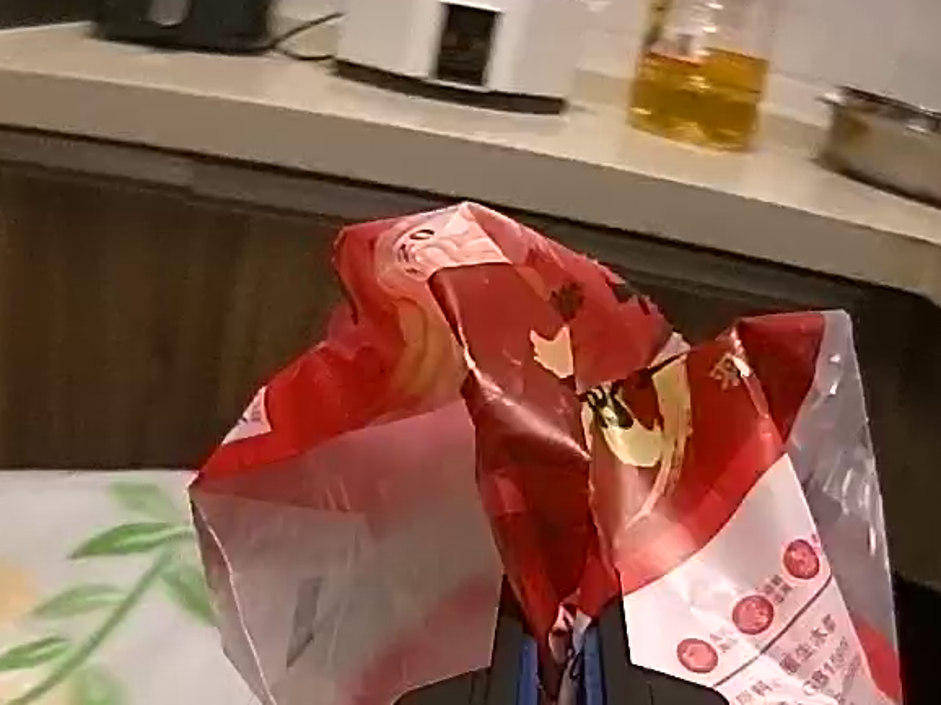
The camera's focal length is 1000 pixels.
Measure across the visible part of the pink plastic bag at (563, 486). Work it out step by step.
Actual size ~ 10.4 cm
Edge pixels: (199, 476), (878, 496)
Apparent size = sqrt((878 - 199)**2 + (496 - 476)**2) = 679 px
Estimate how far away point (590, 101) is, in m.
1.294
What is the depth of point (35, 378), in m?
0.820
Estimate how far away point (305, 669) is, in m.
0.140
